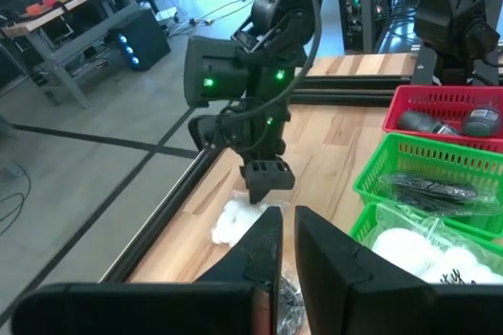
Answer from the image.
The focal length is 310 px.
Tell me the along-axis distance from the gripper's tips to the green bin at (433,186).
207 millimeters

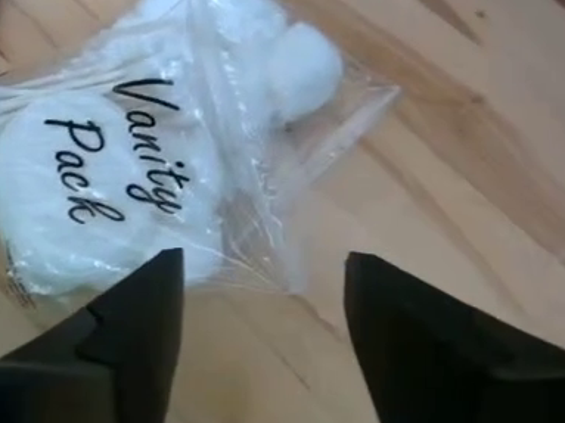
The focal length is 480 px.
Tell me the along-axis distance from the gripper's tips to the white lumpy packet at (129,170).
44 millimeters

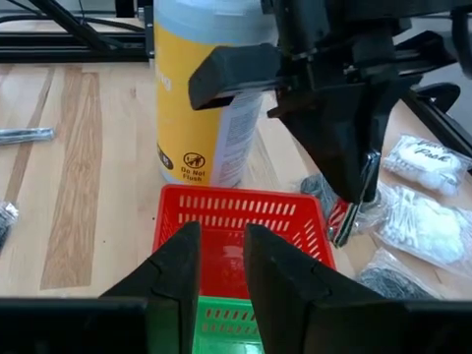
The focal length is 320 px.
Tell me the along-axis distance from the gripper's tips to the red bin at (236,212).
199 millimeters

